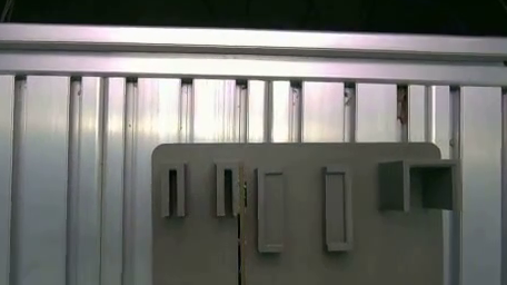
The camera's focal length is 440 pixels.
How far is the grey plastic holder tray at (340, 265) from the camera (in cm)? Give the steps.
Actual span: about 20.5 cm
Edge pixels: (153, 269), (441, 269)
Apparent span = 441 - 153 = 288 px
Depth = focal length * actual span / apparent span = 440 * 20.5 / 288 = 31.3 cm
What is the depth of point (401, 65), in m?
0.33
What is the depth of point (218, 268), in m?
0.31
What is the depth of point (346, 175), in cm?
30.2
